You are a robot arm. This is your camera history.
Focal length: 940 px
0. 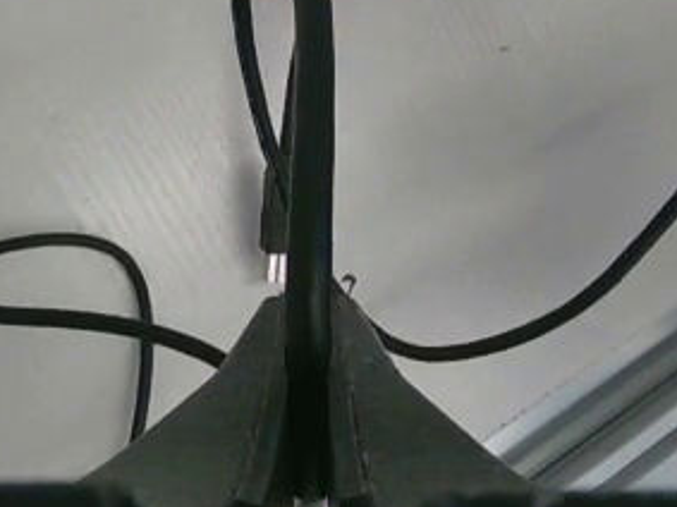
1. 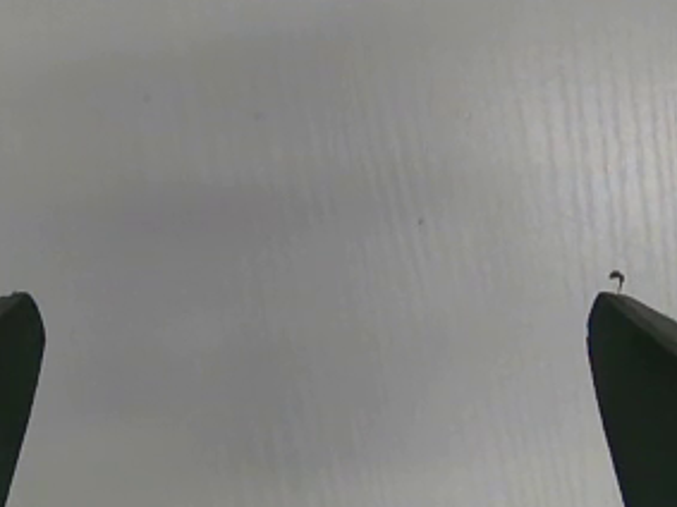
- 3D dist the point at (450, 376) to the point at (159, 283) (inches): 3.7
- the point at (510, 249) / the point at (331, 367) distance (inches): 2.5
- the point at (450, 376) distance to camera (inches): 11.2
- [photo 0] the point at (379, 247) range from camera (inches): 16.1
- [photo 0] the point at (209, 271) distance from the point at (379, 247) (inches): 3.0
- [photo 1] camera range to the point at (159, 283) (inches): 11.4
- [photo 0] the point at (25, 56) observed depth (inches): 14.1
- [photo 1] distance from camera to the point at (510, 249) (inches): 10.9
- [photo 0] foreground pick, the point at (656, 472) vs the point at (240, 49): point at (240, 49)
